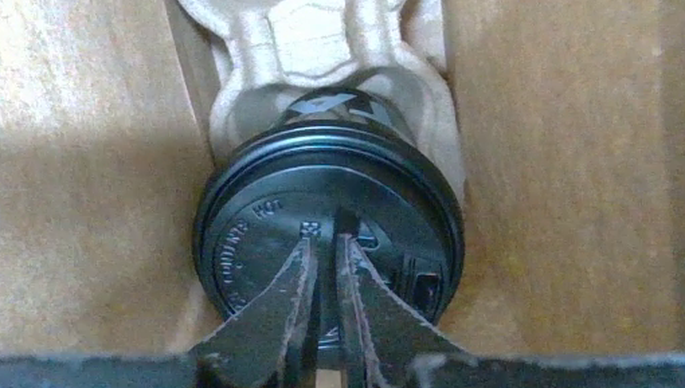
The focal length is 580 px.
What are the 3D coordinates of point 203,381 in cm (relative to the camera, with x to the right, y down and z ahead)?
(-0.8, 1.1, 3.3)

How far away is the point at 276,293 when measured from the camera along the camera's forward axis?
0.10 meters

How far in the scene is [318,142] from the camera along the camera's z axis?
0.18 m

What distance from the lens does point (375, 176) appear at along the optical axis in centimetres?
17.6

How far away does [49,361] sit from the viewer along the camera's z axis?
0.03 metres

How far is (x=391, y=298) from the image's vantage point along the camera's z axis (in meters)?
0.10

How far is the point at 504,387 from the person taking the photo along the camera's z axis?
0.03 meters

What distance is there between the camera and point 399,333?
0.284 ft

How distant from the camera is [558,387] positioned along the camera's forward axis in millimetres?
33
